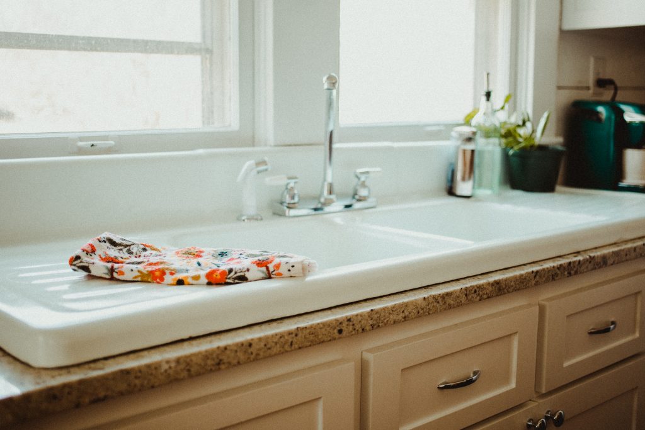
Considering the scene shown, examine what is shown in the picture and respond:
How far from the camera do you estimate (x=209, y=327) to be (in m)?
0.83

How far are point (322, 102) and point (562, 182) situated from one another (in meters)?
1.01

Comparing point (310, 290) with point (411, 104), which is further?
point (411, 104)

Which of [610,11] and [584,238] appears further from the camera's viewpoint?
[610,11]

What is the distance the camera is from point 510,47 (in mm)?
2158

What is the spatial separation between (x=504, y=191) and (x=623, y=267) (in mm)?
671

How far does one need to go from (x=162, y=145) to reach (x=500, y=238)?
738 millimetres

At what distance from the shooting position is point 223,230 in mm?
1402

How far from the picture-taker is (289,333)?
865mm

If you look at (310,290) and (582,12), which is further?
(582,12)

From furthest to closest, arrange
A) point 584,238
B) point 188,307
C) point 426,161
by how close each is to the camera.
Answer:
point 426,161, point 584,238, point 188,307

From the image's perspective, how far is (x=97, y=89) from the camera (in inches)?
55.6

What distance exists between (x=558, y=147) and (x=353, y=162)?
0.71 metres

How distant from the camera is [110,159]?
1.33 metres

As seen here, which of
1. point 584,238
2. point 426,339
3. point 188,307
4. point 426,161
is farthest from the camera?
point 426,161

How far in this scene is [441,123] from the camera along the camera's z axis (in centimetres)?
208

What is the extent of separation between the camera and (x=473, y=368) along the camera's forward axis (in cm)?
114

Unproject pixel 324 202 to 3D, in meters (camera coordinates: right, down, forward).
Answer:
(0.01, -0.03, 1.59)

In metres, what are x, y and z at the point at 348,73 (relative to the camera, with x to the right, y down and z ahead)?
(0.07, -0.38, 1.86)

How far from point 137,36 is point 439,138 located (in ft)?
3.19

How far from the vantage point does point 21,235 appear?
124 centimetres

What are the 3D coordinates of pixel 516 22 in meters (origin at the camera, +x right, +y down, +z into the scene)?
(0.60, -0.60, 2.16)

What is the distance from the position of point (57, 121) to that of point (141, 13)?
0.96 feet
